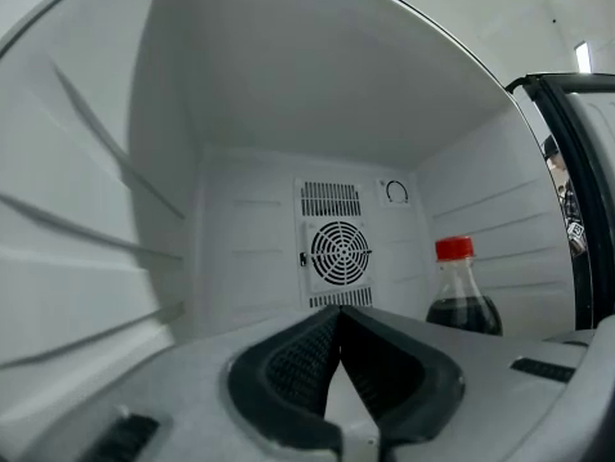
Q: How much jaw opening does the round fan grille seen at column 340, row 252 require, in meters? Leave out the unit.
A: 0.083
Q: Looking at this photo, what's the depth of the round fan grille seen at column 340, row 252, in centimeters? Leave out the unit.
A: 23.8
